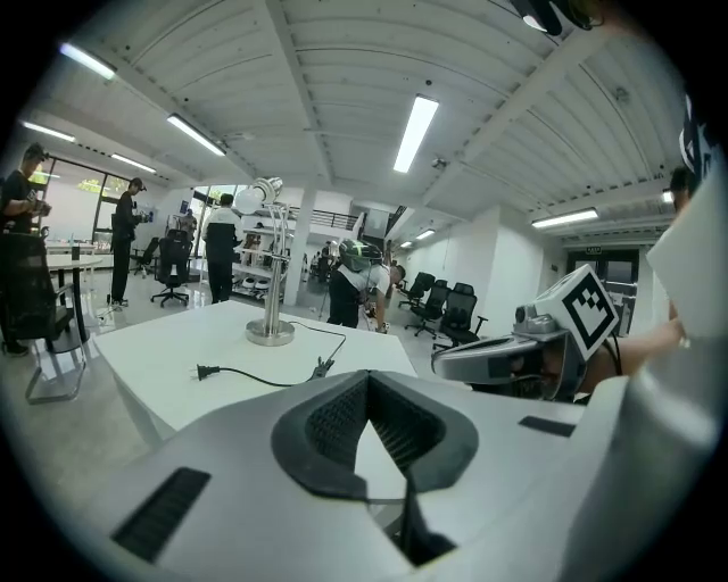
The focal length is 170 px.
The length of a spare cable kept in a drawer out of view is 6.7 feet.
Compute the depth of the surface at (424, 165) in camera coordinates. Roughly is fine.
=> I'd estimate 222 centimeters.
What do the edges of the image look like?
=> The corners are black because the wide, fisheye view is round.
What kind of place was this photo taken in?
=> It was taken in a large, open indoor workspace with several people in it.
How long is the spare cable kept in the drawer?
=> The spare cable is 6.7 feet long.
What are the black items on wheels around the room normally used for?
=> Sitting on
